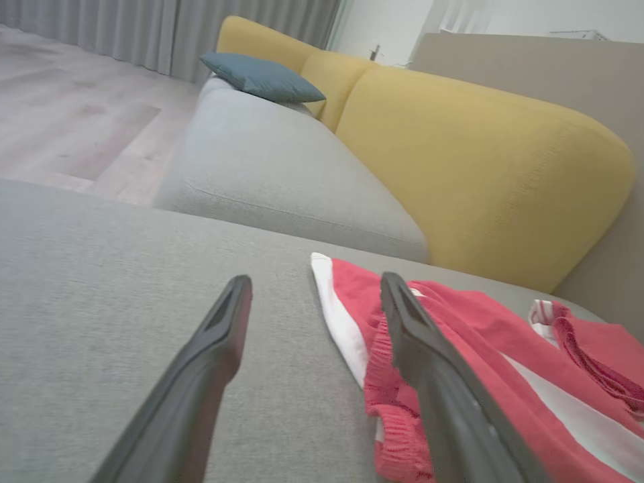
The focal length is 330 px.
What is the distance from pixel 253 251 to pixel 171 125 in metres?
1.822

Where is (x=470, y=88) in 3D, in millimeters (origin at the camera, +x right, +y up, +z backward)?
(391, 402, -880)

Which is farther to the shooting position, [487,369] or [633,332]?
[633,332]

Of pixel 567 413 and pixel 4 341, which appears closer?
pixel 4 341

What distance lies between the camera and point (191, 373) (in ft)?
0.219

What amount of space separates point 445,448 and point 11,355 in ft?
0.754

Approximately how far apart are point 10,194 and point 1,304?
6.58 inches

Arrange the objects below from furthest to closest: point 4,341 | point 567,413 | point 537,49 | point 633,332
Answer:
1. point 537,49
2. point 633,332
3. point 567,413
4. point 4,341

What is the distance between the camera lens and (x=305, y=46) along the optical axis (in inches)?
100.62

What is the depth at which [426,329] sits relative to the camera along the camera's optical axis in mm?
81

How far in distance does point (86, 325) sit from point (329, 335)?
0.579 feet

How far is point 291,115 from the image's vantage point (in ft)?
4.268

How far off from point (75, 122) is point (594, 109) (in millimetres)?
1890

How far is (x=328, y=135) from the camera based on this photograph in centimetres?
127.1

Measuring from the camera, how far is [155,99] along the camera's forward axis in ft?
7.261

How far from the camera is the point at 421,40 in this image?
168.6 centimetres

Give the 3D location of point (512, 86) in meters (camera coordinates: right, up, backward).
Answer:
(0.620, 0.503, -1.083)

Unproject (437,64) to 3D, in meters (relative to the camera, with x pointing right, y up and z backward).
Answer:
(0.520, 0.802, -1.516)

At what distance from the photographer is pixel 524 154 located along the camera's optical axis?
633mm

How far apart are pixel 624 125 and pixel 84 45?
386.1 centimetres

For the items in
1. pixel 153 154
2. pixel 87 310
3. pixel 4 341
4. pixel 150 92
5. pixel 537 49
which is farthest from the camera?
pixel 150 92

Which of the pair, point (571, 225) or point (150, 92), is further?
point (150, 92)

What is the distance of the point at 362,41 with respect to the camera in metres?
2.444
